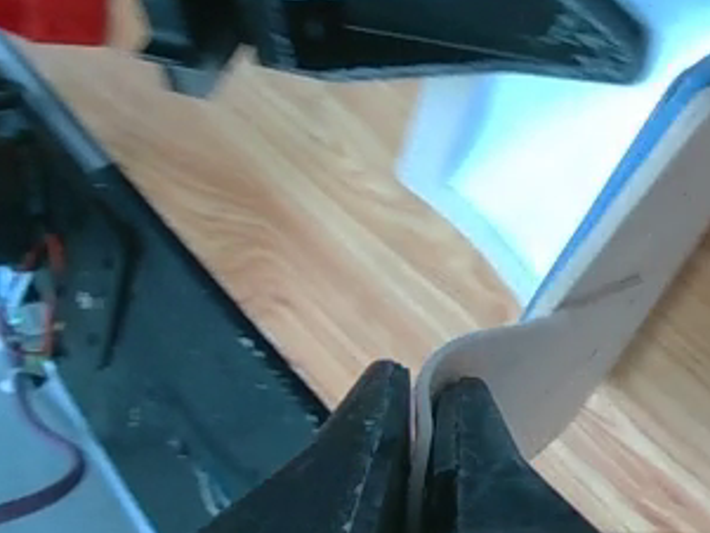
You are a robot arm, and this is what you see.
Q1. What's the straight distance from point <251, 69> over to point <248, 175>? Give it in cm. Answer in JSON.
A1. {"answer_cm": 3.8}

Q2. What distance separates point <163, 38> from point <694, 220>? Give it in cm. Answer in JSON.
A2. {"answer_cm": 11.8}

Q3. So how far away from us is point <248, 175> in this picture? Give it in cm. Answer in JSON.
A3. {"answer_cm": 37.3}

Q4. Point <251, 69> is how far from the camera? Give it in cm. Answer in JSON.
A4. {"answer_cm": 36.5}

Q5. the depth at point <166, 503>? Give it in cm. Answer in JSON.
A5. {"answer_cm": 43.7}

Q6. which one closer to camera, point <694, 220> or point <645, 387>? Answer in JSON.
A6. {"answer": "point <694, 220>"}

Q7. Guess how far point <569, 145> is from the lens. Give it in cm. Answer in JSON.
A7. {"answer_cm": 24.5}

